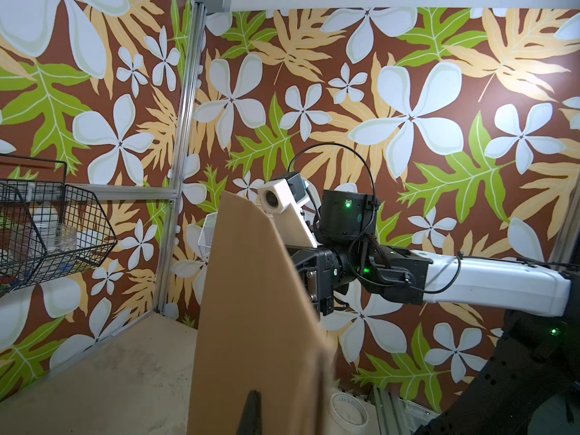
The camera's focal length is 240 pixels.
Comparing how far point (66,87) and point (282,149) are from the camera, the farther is point (282,149).
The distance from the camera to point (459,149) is 621 millimeters.
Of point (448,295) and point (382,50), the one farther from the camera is point (382,50).
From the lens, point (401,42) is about 623 millimeters away.
